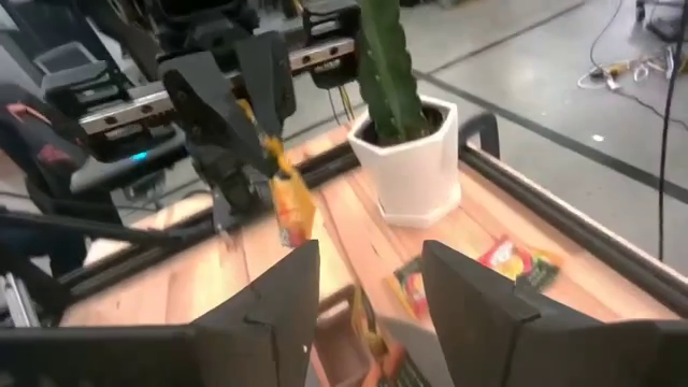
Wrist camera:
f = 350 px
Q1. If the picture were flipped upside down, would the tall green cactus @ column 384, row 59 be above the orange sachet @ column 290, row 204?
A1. no

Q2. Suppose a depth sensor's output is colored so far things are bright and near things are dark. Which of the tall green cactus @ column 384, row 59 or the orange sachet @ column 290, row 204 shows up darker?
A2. the orange sachet

